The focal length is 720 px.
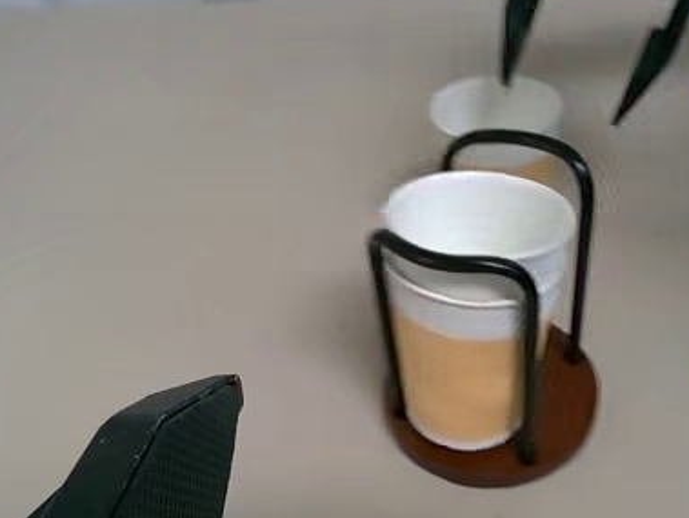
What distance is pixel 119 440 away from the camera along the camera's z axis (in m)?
0.076

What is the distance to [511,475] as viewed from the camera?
0.973 feet

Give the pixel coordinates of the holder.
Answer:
[493,428]

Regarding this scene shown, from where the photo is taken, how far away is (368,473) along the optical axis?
0.315 meters

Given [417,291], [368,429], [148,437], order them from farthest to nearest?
1. [368,429]
2. [417,291]
3. [148,437]

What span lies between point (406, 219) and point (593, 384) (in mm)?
121

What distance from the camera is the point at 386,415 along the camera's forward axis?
33.5 cm

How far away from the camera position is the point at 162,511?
2.94 inches

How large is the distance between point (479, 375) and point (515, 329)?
25 mm

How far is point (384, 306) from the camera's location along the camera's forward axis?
0.944 feet

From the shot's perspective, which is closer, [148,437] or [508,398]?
[148,437]

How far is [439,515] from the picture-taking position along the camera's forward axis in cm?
29.5

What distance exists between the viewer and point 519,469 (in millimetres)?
298

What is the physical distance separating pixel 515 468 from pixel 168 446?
249 mm

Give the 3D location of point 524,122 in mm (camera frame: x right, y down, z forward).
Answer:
(100, -76, 399)

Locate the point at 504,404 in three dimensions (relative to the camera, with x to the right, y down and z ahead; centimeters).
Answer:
(6.5, 5.9, 28.6)

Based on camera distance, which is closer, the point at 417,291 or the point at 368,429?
the point at 417,291

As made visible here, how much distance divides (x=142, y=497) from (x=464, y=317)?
7.78 inches
